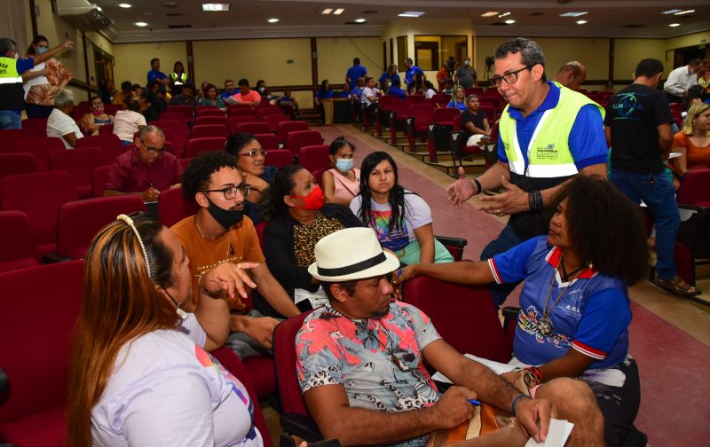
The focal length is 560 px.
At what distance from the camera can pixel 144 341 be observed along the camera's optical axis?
1.16 m

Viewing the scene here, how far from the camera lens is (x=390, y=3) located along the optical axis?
14.5 m

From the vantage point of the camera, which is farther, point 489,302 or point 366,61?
point 366,61

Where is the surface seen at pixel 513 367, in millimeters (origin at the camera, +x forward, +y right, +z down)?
(1975, 556, 506)

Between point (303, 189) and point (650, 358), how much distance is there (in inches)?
82.4

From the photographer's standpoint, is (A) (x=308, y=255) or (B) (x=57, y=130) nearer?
(A) (x=308, y=255)

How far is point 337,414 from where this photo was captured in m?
1.56

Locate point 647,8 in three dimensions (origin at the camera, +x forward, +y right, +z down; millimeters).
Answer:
(16203, 8416, -6194)

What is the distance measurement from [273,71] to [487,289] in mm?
17469

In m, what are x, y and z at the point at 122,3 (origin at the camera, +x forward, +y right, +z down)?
(12.97, -5.35, -5.08)

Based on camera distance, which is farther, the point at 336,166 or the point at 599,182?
the point at 336,166

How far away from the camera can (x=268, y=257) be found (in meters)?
2.82

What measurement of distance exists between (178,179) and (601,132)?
3171 mm

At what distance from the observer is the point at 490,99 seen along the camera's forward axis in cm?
1090

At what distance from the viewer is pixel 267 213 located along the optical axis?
9.97 ft

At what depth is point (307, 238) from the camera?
294 cm

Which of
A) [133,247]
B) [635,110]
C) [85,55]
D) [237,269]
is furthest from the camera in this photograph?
[85,55]

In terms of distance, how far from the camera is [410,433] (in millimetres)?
1595

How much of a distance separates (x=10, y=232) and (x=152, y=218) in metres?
2.00

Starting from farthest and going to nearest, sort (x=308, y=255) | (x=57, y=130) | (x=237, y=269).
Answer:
(x=57, y=130) > (x=308, y=255) > (x=237, y=269)

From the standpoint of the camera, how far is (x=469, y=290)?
2.24 m

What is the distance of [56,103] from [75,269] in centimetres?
561

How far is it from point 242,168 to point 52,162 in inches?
79.3
